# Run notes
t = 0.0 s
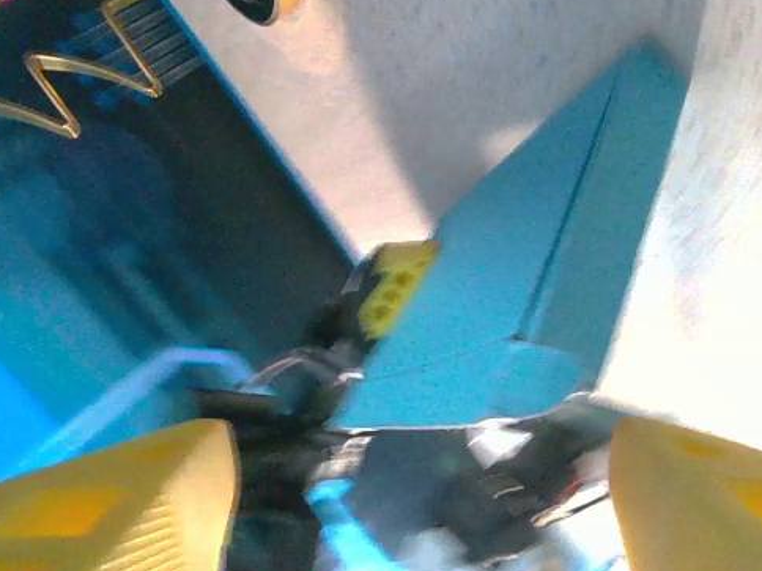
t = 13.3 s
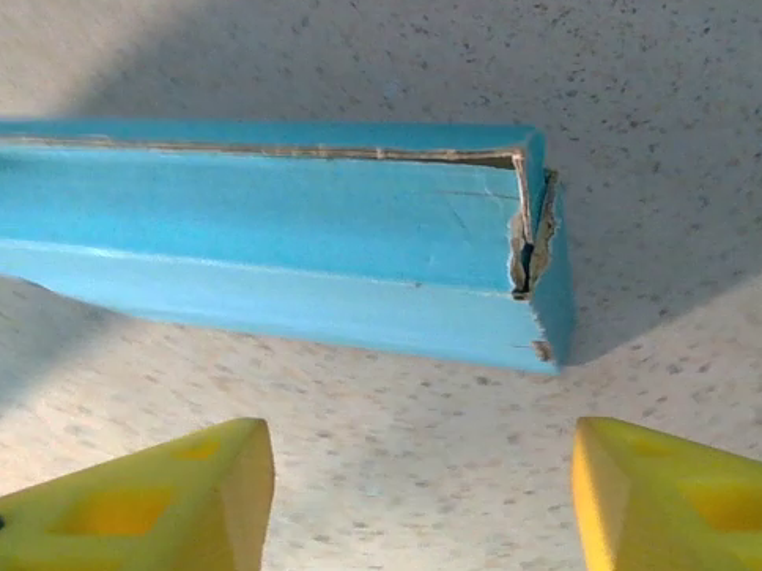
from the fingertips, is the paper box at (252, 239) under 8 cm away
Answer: Yes.
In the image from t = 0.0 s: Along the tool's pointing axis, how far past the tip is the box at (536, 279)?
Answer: 10.1 cm.
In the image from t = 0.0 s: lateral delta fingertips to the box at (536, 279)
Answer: 3.8 cm to the right.
